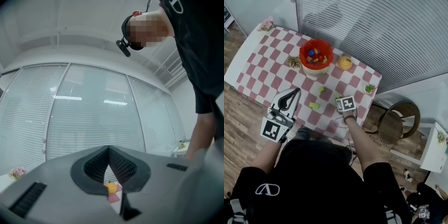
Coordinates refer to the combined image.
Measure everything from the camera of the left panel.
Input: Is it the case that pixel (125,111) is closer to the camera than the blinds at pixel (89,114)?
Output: nope
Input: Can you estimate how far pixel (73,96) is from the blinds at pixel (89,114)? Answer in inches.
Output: approximately 12 inches
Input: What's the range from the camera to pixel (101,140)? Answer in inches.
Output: approximately 25 inches
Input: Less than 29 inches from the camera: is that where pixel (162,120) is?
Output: nope
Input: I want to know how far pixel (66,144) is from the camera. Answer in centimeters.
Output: approximately 48 centimeters
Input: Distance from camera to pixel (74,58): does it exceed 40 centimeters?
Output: yep
